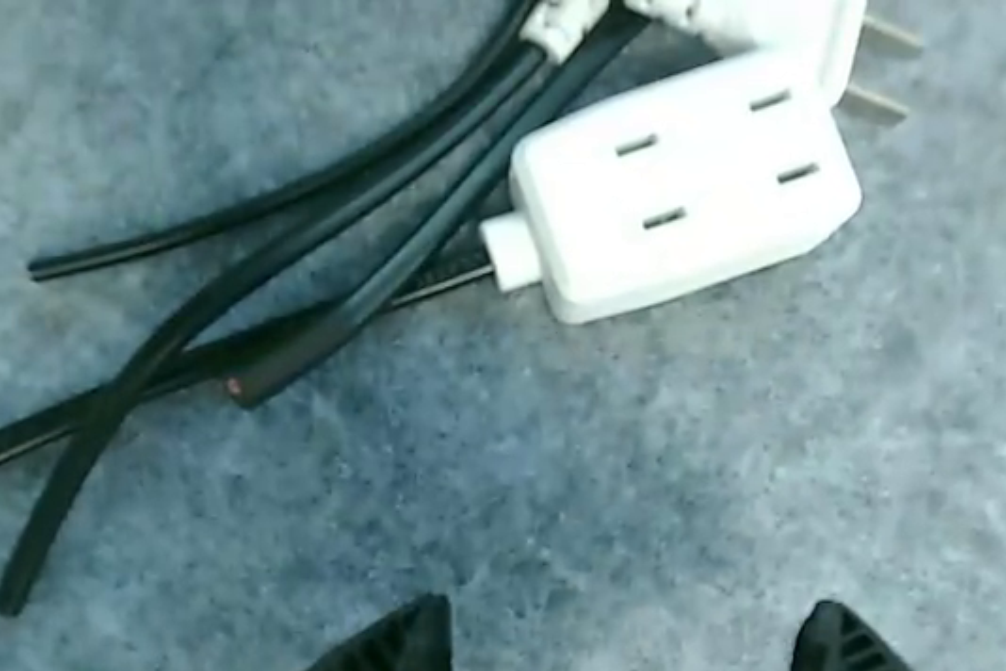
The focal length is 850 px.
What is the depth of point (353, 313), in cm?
13.3
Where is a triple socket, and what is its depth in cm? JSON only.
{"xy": [675, 180], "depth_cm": 13.1}
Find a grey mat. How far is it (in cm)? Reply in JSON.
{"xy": [649, 474], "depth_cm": 14.6}
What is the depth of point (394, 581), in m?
0.140
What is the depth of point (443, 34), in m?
0.151
